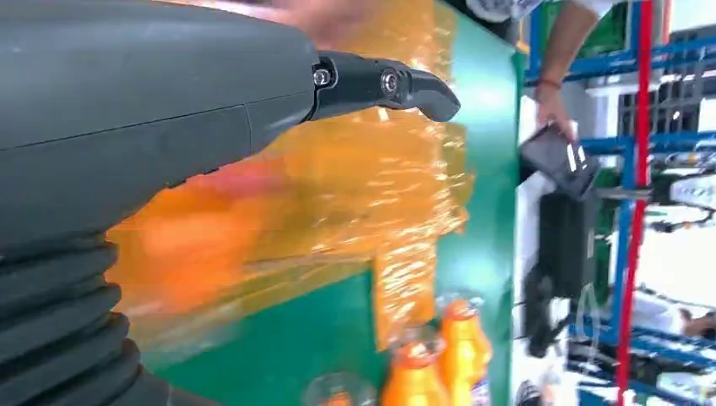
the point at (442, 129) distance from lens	0.472 metres
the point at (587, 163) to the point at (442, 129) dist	0.487 metres
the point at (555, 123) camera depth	0.801 metres
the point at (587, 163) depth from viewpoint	0.776 metres
